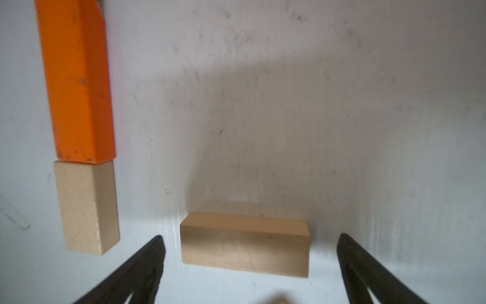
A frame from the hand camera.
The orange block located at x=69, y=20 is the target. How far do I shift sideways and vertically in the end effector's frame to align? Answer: Left by 99 mm, then up by 105 mm.
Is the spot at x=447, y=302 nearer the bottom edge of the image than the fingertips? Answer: Yes.
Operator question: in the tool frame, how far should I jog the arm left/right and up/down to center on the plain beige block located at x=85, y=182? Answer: Left by 103 mm, then up by 22 mm.
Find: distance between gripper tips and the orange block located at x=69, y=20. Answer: 153 mm.
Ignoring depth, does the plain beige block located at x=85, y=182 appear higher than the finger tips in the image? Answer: Yes.
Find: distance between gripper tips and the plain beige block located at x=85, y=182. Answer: 108 mm.
